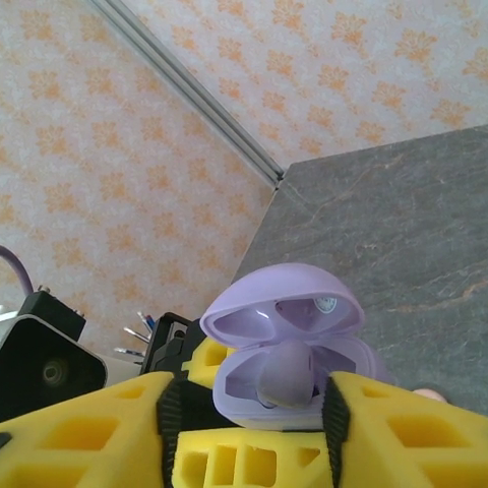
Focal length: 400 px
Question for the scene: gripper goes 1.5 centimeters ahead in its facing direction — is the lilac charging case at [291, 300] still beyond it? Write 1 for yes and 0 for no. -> 1
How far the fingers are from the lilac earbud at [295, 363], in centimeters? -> 2 centimeters
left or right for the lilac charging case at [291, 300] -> Right
